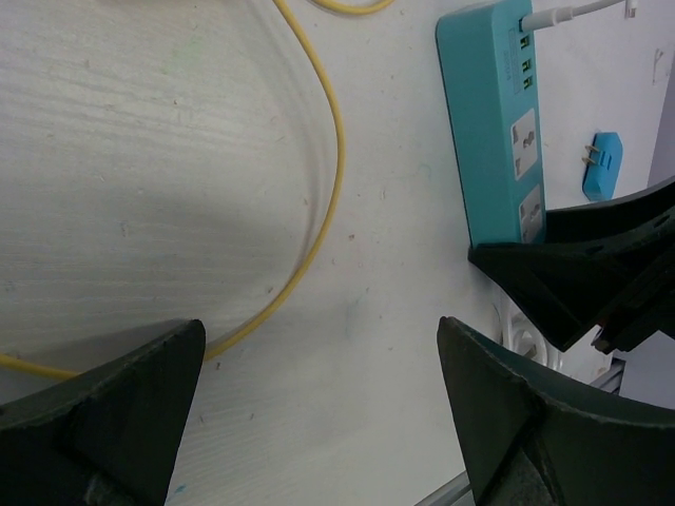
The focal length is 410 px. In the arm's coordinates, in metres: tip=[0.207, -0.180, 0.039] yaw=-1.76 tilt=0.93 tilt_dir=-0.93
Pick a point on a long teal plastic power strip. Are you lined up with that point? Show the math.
Long teal plastic power strip: pixel (504, 127)
Where the gripper would land, going straight down: (270, 302)
Error right in the picture ≈ 0.131 m
Error up in the picture ≈ 0.078 m
Picture right, in the arm's axes = (cos(yaw), sin(yaw)) = (cos(-1.76), sin(-1.76)) = (-0.188, -0.982)
Picture up, in the arm's axes = (-sin(yaw), cos(yaw)) = (0.982, -0.188)
Move = error right · picture right + error up · picture up = 0.131 · (-0.188, -0.982) + 0.078 · (0.982, -0.188) = (0.052, -0.143) m
Goal = tip + move = (0.207, -0.180) + (0.052, -0.143) = (0.259, -0.323) m
Length of the move = √(0.052² + (-0.143)²) = 0.152 m
Lined up (within 0.02 m)? 0.152 ≥ 0.02, so no
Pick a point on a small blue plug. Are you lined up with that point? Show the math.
Small blue plug: pixel (602, 166)
Where the gripper would land, going straight down: (270, 302)
Error right in the picture ≈ 0.380 m
Error up in the picture ≈ 0.059 m
Picture right, in the arm's axes = (cos(yaw), sin(yaw)) = (cos(-1.76), sin(-1.76)) = (-0.188, -0.982)
Picture up, in the arm's axes = (-sin(yaw), cos(yaw)) = (0.982, -0.188)
Move = error right · picture right + error up · picture up = 0.380 · (-0.188, -0.982) + 0.059 · (0.982, -0.188) = (-0.014, -0.384) m
Goal = tip + move = (0.207, -0.180) + (-0.014, -0.384) = (0.193, -0.564) m
Length of the move = √((-0.014)² + (-0.384)²) = 0.384 m
Lined up (within 0.02 m)? 0.384 ≥ 0.02, so no
